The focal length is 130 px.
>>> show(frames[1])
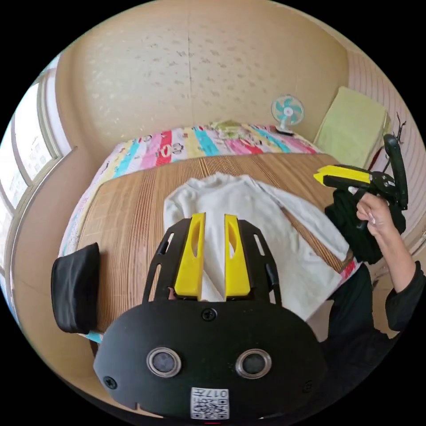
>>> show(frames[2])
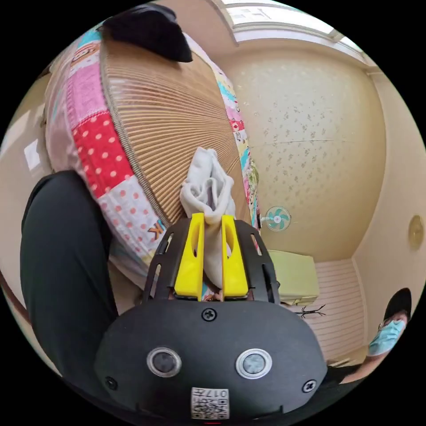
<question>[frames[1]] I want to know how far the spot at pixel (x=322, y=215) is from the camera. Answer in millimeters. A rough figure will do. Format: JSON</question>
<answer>{"result_mm": 389}</answer>
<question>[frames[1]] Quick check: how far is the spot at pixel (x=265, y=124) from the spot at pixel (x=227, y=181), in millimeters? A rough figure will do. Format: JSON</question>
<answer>{"result_mm": 1225}</answer>
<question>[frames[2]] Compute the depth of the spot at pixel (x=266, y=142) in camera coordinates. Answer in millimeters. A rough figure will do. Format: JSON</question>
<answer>{"result_mm": 1231}</answer>
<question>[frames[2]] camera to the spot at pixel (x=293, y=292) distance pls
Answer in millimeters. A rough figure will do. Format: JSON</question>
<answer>{"result_mm": 1551}</answer>
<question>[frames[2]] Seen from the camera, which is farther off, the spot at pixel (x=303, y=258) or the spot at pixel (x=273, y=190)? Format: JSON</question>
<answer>{"result": "spot at pixel (x=303, y=258)"}</answer>
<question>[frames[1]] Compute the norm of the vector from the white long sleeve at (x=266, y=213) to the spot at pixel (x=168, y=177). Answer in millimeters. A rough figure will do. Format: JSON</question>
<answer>{"result_mm": 466}</answer>
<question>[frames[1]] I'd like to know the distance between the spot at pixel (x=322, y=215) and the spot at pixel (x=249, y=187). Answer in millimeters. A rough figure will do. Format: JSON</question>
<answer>{"result_mm": 324}</answer>
